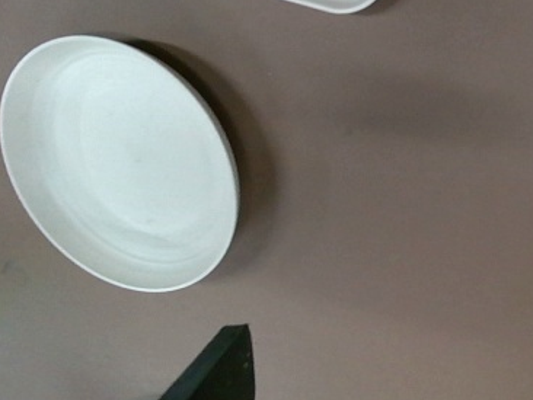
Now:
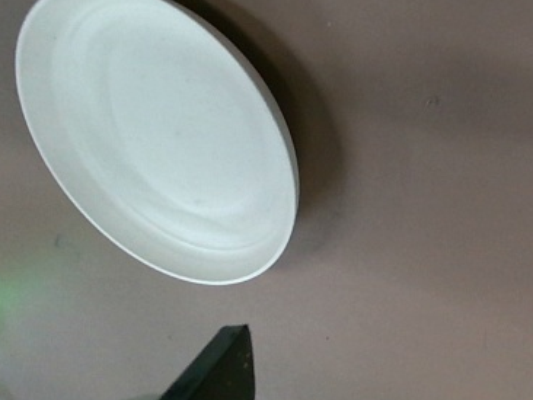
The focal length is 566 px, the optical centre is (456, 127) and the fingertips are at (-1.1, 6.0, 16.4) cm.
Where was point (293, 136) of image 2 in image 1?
[237, 159]
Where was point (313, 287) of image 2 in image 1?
[247, 294]
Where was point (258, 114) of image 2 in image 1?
[208, 142]
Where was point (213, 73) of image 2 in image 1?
[172, 109]
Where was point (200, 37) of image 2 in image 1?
[164, 80]
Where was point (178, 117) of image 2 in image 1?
[138, 146]
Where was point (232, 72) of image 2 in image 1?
[189, 107]
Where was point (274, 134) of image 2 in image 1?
[221, 158]
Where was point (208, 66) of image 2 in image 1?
[169, 103]
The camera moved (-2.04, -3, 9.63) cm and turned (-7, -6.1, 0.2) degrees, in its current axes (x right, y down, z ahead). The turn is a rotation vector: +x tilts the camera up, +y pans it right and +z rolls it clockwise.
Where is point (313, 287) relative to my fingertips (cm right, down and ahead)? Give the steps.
In image 1: (247, 294)
Lens distortion: small
With the camera's turn undone = (247, 294) rotated by (7, 6.1, -0.2) degrees = (318, 218)
Disparity in y = 218 − 287 = -69 px
Pixels from centre = 218 − 127 = 91 px
Depth = (focal length × move down − pixels from centre × move ahead) / disparity = (566 × (-3) − 91 × 9.63) / (-69) = (-1698 − 876.33) / (-69) = -2574.33 / (-69) = 37.3 cm
Right of the camera = (x − centre x) × depth / focal length = (313 − 456) × 37.3 / 566 = -9.4 cm
Down from the camera = (y − centre y) × depth / focal length = (287 − 127) × 37.3 / 566 = 10.5 cm
Offset = (right, down, depth) − fingertips = (-9.4, 10.5, 37.3) − (-1.1, 6.0, 16.4) = (-8.3, 4.5, 20.9) cm
Is that point where the fingertips would close? no
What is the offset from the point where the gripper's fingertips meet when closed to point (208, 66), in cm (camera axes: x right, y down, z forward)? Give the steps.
In image 1: (169, 103)
Lens distortion: small
With the camera's turn undone = (169, 103) rotated by (7, 6.1, -0.2) degrees = (238, 37)
Disparity in x = 238 − 208 = 30 px
Pixels from centre = 238 − 456 = -218 px
Depth = (focal length × move right − pixels from centre × move ahead) / disparity = (566 × (-2.04) − (-218) × 9.63) / 30 = (-1154.64 − (-2099.34)) / 30 = 944.7 / 30 = 31.5 cm
Right of the camera = (x − centre x) × depth / focal length = (208 − 456) × 31.5 / 566 = -13.8 cm
Down from the camera = (y − centre y) × depth / focal length = (66 − 127) × 31.5 / 566 = -3.4 cm
Offset = (right, down, depth) − fingertips = (-13.8, -3.4, 31.5) − (-1.1, 6.0, 16.4) = (-12.7, -9.4, 15.1) cm
Is that point where the fingertips would close? no
